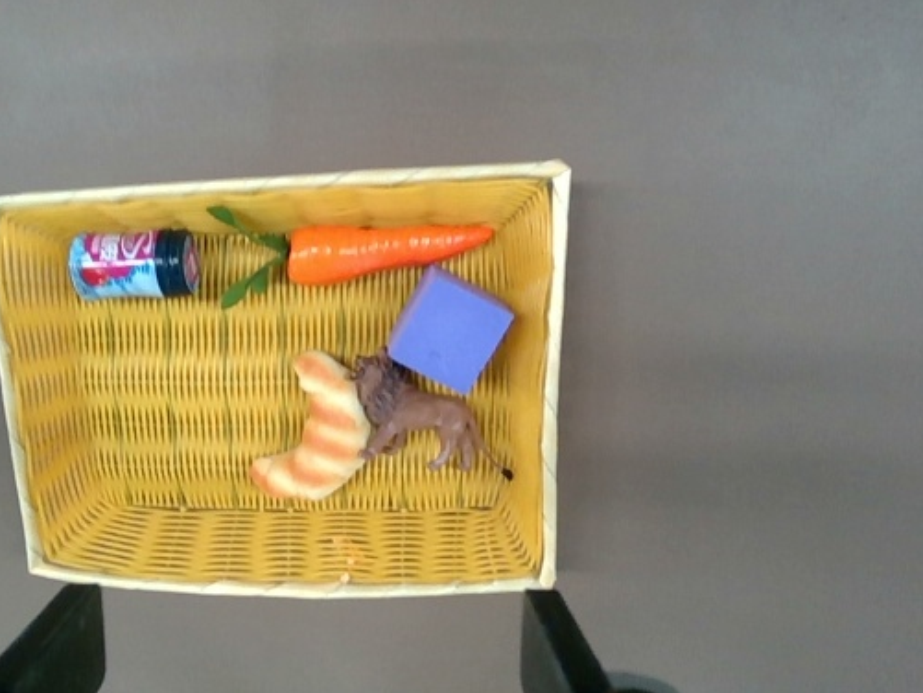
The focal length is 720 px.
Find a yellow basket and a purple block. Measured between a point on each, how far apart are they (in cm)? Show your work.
Yellow basket: at (144, 406), depth ~ 55.5 cm
Purple block: at (450, 328), depth ~ 45.8 cm
Difference in the image plane ~ 23.4 cm
Depth difference = 55.5 - 45.8 = 9.7 cm
Straight-line distance = sqrt(difference in the image plane**2 + depth difference**2) = sqrt(23.4**2 + 9.7**2) = 25.3 cm
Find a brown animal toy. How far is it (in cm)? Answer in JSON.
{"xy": [397, 408], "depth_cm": 50.4}
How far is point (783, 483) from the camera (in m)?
0.528
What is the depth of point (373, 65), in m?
0.491
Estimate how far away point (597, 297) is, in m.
0.511
